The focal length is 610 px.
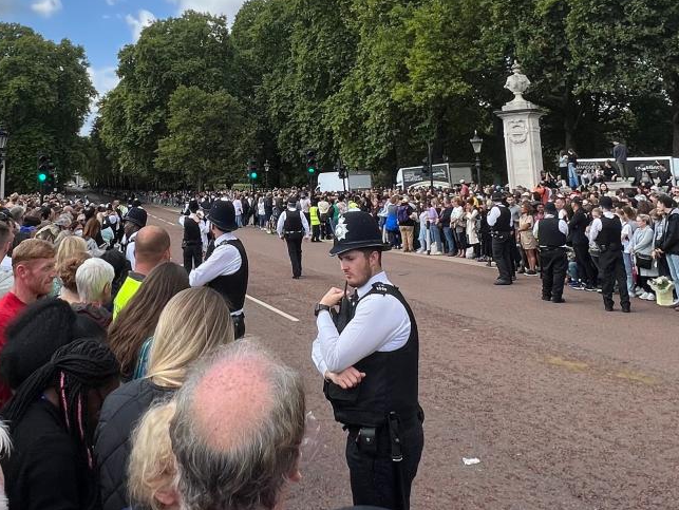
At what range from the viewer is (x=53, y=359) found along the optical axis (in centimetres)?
221

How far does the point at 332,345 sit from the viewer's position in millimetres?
3113

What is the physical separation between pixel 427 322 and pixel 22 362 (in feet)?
27.5

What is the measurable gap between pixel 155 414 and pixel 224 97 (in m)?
47.0

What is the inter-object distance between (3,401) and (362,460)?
1901 mm

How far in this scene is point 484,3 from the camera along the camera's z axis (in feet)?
88.5

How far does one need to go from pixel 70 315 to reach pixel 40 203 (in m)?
16.0

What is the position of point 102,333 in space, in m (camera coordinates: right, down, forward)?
(-1.23, 0.41, 3.10)

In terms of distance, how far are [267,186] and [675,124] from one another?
1277 inches

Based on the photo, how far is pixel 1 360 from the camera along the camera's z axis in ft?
8.16

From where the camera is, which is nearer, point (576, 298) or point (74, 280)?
point (74, 280)

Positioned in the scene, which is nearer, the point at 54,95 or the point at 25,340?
the point at 25,340

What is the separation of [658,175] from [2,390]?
2392 centimetres

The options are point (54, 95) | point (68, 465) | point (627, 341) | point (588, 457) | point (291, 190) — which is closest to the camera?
point (68, 465)

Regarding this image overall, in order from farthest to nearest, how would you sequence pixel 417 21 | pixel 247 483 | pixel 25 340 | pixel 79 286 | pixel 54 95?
pixel 54 95, pixel 417 21, pixel 79 286, pixel 25 340, pixel 247 483

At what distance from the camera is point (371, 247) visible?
133 inches

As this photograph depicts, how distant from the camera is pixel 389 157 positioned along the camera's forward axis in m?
35.8

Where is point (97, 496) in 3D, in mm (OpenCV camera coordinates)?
(-868, 865, 2161)

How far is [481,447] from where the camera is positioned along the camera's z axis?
17.4 feet

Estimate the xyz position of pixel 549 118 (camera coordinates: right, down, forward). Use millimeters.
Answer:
(11399, -7520, 34451)

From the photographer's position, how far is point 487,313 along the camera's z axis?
440 inches

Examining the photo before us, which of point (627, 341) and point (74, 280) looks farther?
point (627, 341)

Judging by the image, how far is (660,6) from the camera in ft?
75.7
